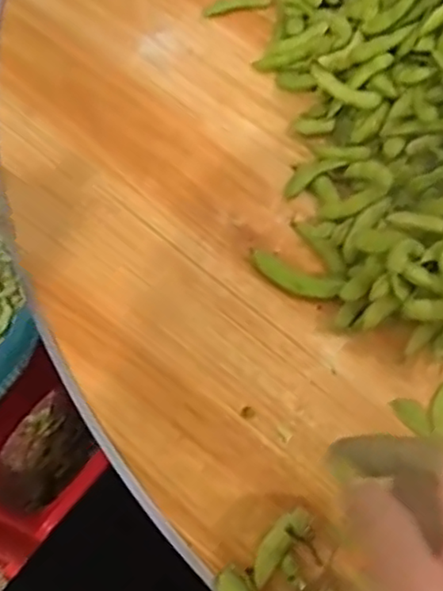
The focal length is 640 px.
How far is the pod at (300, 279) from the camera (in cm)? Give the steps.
Edge pixels: (250, 260), (338, 295)
True span: about 6.1 cm
Span in the image = sqrt((338 - 250)^2 + (295 - 260)^2) = 95 px
Depth = focal length * true span / span in the image = 640 * 6.1 / 95 = 41.1 cm
